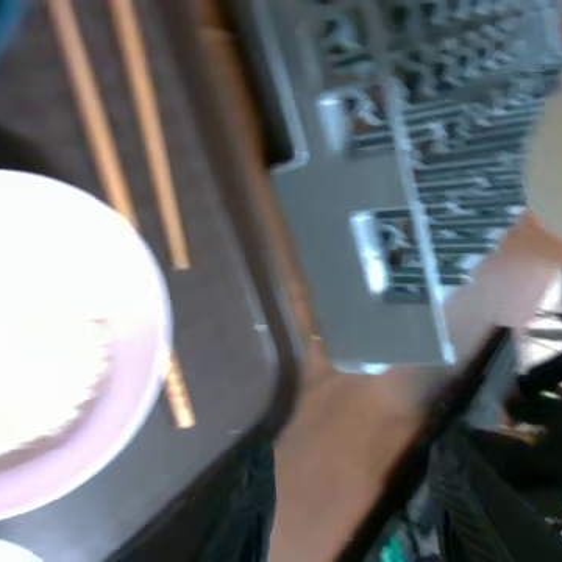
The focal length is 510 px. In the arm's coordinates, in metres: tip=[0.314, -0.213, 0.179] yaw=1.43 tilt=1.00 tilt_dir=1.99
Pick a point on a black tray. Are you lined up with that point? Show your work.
Black tray: at (13, 130)
Spot straight below the gripper: (1, 365)
Gap right in the picture: about 0.007 m
Gap up in the picture: about 0.097 m
Picture right, in the arm's axes = (cos(yaw), sin(yaw)) = (cos(1.43), sin(1.43)) = (0.140, 0.990)
Picture up, in the arm's axes = (-sin(yaw), cos(yaw)) = (-0.990, 0.140)
Move = gap right * picture right + gap up * picture up = 0.007 * (0.140, 0.990) + 0.097 * (-0.990, 0.140) = (-0.095, 0.021) m
New position = tip + move = (0.314, -0.213) + (-0.095, 0.021) = (0.219, -0.192) m
Length of the move = sqrt((-0.095)^2 + 0.021^2) = 0.097 m
Lined up (within 0.02 m)? 0.097 >= 0.02, so no
